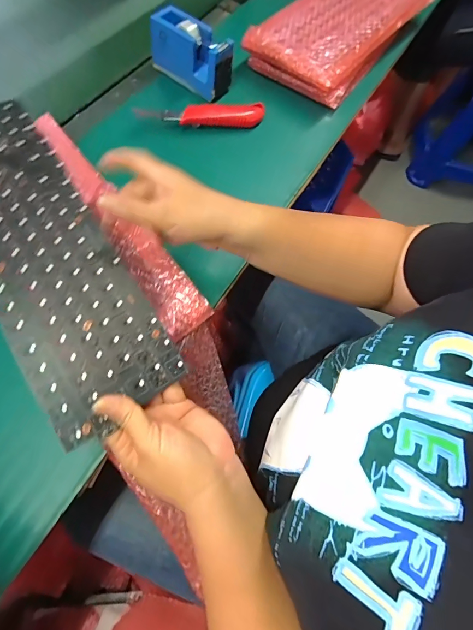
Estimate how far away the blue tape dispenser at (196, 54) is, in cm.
53.2
